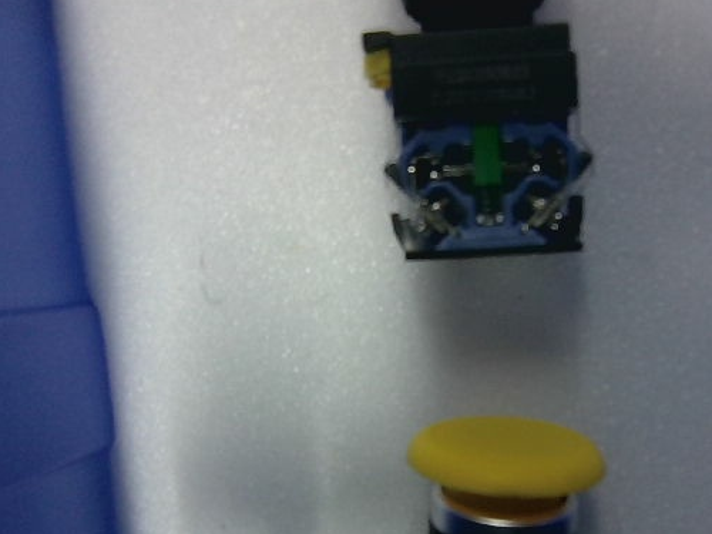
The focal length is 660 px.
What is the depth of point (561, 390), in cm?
15.0
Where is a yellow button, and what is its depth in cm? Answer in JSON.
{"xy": [482, 456], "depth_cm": 13.4}
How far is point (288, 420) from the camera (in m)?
0.152
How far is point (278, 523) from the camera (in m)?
0.155
